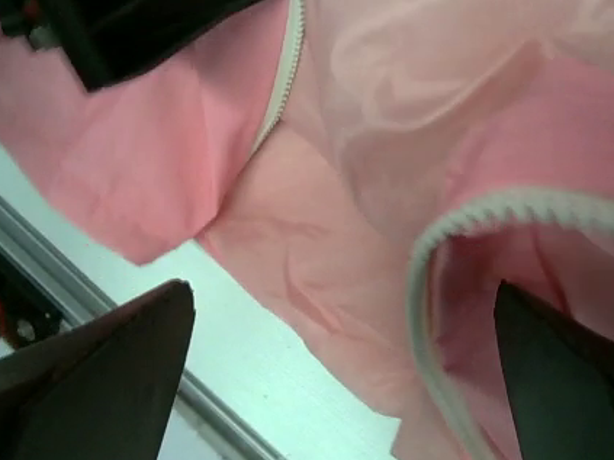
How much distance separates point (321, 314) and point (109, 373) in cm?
19.2

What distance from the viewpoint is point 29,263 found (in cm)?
48.8

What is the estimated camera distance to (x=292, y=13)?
0.235 m

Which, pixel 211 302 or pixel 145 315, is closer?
pixel 145 315

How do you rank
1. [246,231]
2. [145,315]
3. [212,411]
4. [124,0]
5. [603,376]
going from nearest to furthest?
[603,376] < [145,315] < [124,0] < [246,231] < [212,411]

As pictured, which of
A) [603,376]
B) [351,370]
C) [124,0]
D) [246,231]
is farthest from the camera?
[246,231]

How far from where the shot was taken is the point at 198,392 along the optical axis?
42.5 cm

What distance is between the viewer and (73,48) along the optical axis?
186 millimetres

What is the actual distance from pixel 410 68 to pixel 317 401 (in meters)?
0.230

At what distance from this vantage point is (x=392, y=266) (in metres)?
0.259

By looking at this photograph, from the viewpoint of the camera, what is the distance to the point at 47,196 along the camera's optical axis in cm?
32.4

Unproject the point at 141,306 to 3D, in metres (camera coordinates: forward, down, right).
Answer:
(0.123, 0.016, -0.034)

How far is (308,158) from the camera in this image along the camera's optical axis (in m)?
0.292

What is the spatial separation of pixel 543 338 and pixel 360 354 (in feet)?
0.549

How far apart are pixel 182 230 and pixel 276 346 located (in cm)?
9.7

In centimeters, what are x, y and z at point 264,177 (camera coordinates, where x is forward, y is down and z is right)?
(31.4, -2.8, -2.2)

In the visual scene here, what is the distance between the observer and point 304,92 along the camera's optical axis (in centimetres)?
26.4

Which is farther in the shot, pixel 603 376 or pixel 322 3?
pixel 322 3

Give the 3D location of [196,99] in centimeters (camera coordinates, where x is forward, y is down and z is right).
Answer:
(28.3, -6.4, -5.3)

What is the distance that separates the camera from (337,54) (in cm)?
21.3

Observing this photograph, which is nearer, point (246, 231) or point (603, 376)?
point (603, 376)

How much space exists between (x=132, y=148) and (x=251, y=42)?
3.62 inches

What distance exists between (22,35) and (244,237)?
0.161 meters
